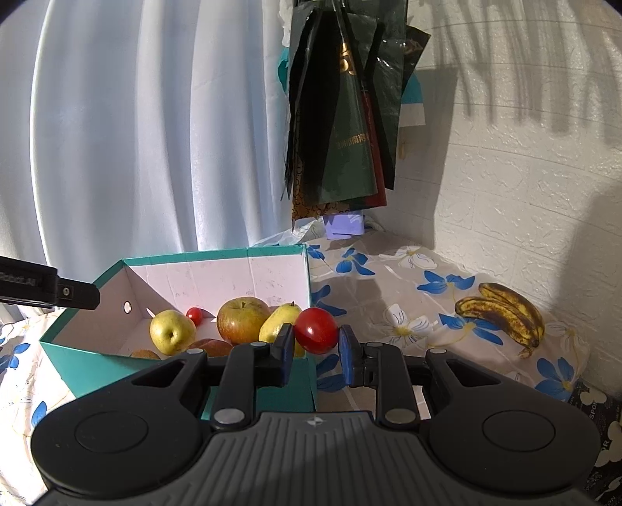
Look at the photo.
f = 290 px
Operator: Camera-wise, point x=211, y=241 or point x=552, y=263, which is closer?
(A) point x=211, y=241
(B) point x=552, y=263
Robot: (B) point x=552, y=263
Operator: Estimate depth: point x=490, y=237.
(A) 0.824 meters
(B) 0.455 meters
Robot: (B) 0.455 meters
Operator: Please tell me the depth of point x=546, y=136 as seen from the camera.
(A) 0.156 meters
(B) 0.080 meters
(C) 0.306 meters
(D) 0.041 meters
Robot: (C) 0.306 meters
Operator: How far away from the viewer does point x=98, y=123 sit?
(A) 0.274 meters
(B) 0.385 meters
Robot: (B) 0.385 meters
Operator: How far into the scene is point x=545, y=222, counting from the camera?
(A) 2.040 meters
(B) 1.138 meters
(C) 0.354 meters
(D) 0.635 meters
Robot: (C) 0.354 meters
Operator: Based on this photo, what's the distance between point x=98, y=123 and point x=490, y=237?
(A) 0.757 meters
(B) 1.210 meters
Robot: (A) 0.757 meters
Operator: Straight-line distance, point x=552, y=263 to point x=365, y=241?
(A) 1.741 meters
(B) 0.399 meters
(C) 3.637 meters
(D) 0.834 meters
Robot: (B) 0.399 meters
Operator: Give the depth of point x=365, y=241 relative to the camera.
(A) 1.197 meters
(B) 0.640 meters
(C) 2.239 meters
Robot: (B) 0.640 meters
